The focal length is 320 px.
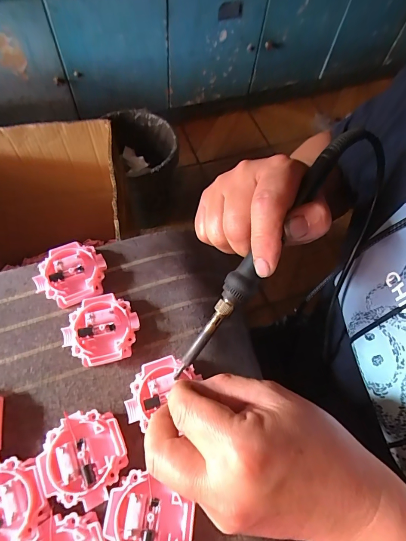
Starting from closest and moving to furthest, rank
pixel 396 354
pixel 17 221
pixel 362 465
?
pixel 362 465 < pixel 396 354 < pixel 17 221

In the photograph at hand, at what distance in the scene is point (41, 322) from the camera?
25.6 cm

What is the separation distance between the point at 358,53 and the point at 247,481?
1.762 metres

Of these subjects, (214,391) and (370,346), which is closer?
(214,391)

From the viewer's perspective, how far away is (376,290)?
0.259m

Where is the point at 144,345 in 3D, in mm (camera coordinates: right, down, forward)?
(-46, 59, 252)

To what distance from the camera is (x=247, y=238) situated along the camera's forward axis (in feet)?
0.701

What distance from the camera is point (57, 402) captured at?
0.231 meters

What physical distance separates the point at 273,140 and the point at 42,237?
109.8 centimetres

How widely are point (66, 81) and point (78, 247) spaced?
0.982m

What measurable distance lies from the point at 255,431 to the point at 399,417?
15.2 centimetres

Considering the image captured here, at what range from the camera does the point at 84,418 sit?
21.7 centimetres

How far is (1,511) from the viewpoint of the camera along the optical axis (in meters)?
0.192

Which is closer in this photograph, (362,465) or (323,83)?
(362,465)

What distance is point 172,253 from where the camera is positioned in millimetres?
291

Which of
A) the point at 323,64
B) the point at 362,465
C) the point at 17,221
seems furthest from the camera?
the point at 323,64

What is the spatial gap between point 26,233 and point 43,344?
26.42 inches

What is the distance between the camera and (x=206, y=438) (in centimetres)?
16.4

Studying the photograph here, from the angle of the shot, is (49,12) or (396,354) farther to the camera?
(49,12)

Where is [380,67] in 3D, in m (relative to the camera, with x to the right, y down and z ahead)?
(0.820, -0.937, 1.481)

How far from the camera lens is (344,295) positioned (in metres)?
0.294

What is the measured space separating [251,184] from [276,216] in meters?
0.035

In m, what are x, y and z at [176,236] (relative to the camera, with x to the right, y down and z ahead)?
(-0.025, -0.032, 0.306)
